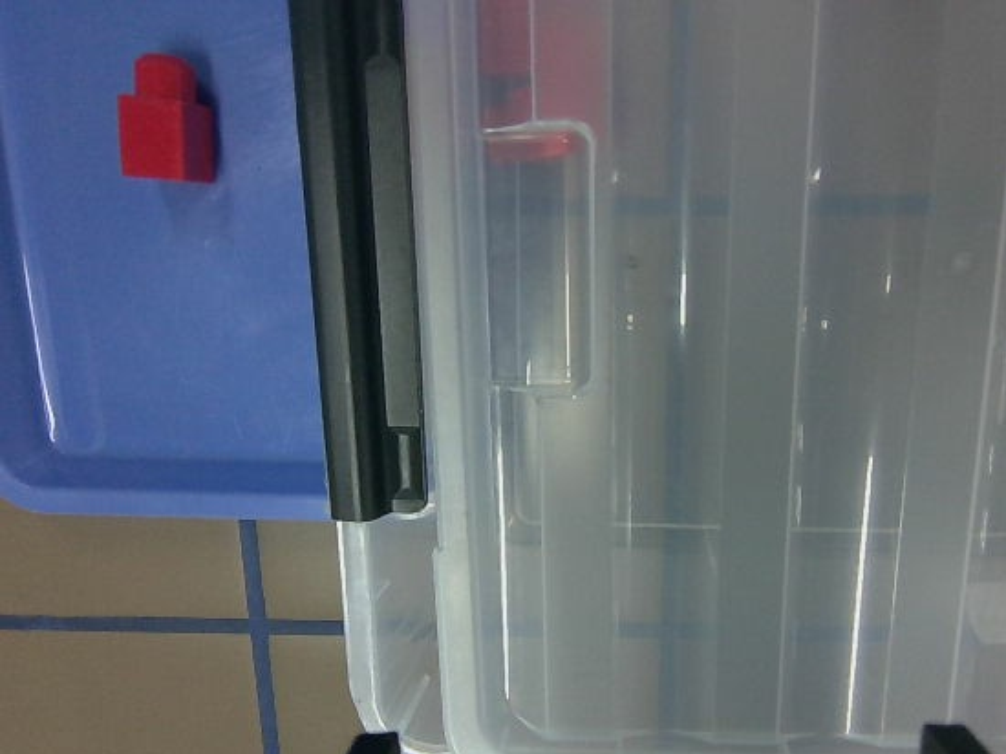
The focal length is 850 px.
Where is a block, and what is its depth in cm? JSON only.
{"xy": [167, 125], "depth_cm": 39.7}
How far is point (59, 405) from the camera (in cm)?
46.2
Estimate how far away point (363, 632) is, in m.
0.306
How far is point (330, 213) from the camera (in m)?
0.262
